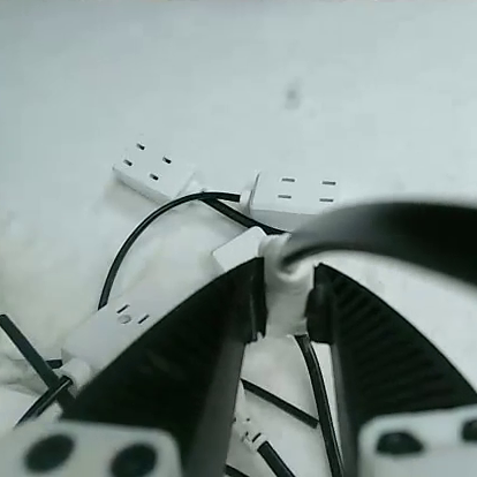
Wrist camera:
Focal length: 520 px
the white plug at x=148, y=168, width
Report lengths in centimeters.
2.9
